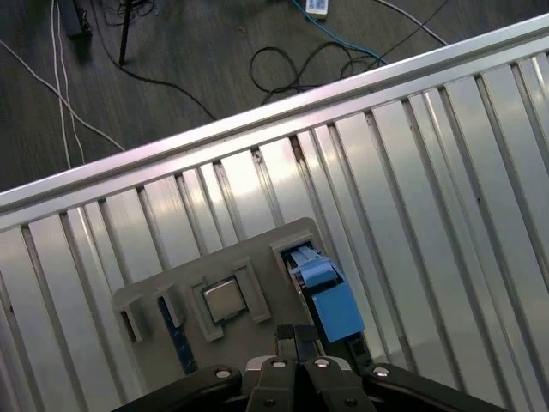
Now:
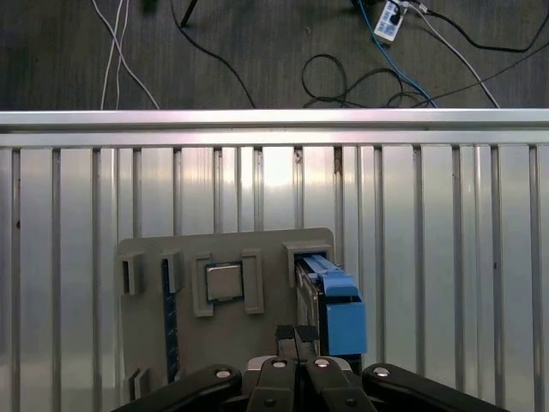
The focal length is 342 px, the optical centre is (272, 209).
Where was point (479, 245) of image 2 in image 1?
[458, 186]
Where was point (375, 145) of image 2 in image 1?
[327, 123]
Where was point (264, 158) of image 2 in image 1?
[225, 169]
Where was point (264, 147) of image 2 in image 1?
[222, 159]
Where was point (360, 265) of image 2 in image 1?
[350, 242]
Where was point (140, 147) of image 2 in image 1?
[103, 197]
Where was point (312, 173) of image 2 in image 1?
[276, 169]
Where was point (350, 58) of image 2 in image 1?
[291, 43]
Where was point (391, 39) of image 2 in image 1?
[324, 12]
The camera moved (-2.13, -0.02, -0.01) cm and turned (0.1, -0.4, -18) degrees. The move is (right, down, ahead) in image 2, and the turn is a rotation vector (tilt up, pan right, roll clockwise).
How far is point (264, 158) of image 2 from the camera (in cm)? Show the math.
Same point in image 1: (225, 169)
Lens distortion: small
Corrected for the turn = (225, 169) rotated by (-0.1, 0.4, 18) degrees = (242, 157)
Parallax in x = 242 - 264 = -22 px
Pixels from centre = 242 - 272 = -30 px
Depth = (focal length * move right - pixels from centre * move ahead) / parallax = (342 * (-2.13) - (-30) * (-0.01)) / (-22) = (-728.46 - 0.3) / (-22) = -728.76 / (-22) = 33.1 cm
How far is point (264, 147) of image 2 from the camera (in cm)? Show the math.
Same point in image 1: (222, 159)
Lens distortion: small
Corrected for the turn = (222, 159) rotated by (-0.1, 0.4, 18) degrees = (242, 147)
Parallax in x = 242 - 264 = -22 px
Pixels from centre = 242 - 272 = -30 px
Depth = (focal length * move right - pixels from centre * move ahead) / parallax = (342 * (-2.13) - (-30) * (-0.01)) / (-22) = (-728.46 - 0.3) / (-22) = -728.76 / (-22) = 33.1 cm
